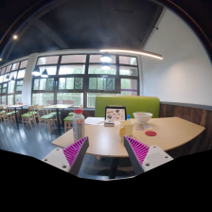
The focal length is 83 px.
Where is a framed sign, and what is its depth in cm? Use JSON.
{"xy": [114, 114], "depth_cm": 97.6}
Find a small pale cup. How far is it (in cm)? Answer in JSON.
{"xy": [128, 125], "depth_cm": 47.6}
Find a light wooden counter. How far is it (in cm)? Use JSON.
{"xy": [104, 140], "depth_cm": 44.9}
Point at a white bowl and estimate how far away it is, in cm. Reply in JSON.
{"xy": [143, 118], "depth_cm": 68.5}
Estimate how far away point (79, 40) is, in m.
2.330
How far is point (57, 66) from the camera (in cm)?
278.1
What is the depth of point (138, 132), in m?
0.538
